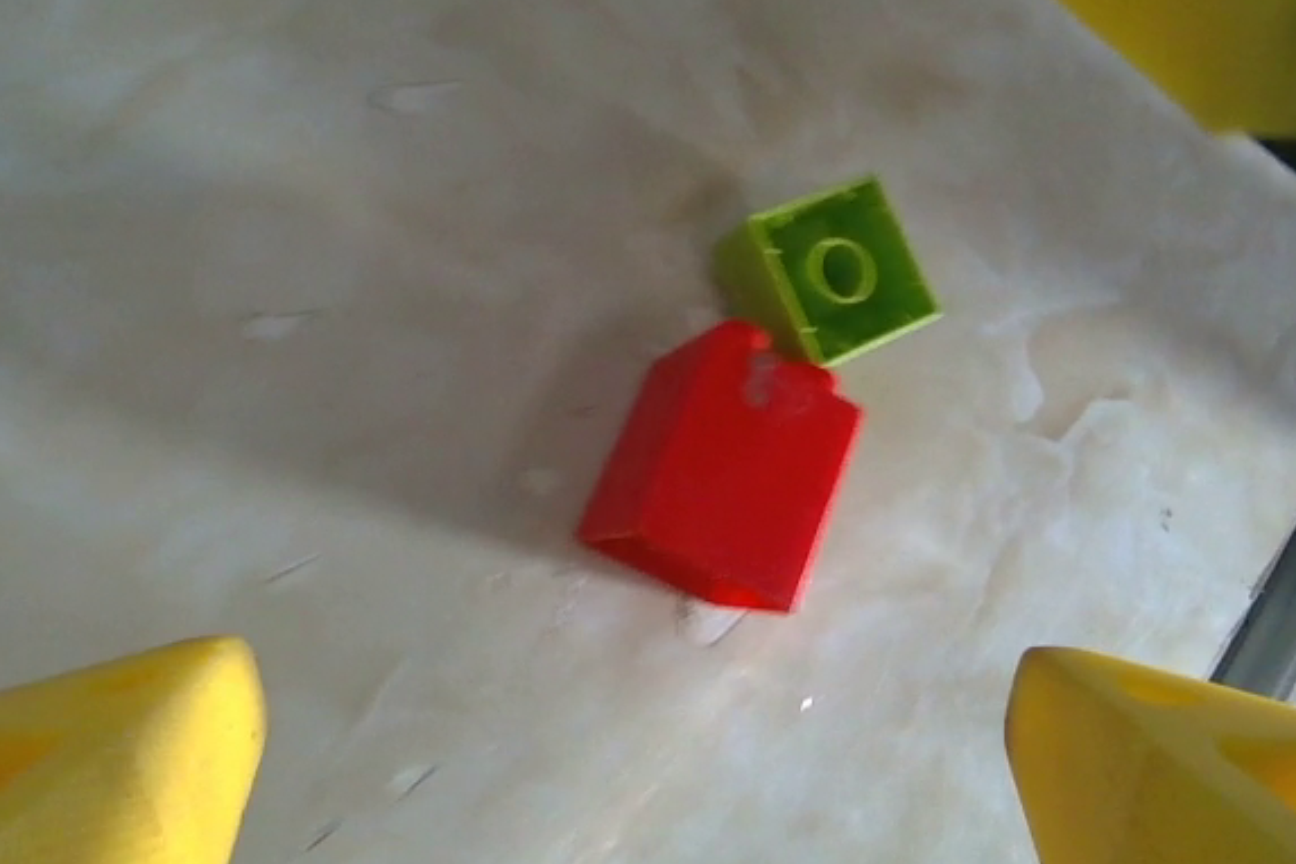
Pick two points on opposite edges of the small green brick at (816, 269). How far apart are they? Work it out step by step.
True size ≈ 3.1 cm
Endpoints: (788, 207), (854, 353)
Size in the image = √((854 − 788)² + (353 − 207)²) = 160 px
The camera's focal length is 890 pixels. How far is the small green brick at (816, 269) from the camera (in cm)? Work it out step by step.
Depth = focal length × true size / size in the image = 890 × 3.1 / 160 = 17.2 cm
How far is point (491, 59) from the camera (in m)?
0.181
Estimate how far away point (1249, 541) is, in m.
0.220
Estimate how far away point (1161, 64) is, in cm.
6.3
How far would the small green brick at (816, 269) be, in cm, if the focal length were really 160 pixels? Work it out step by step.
Depth = focal length × true size / size in the image = 160 × 3.1 / 160 = 3.1 cm
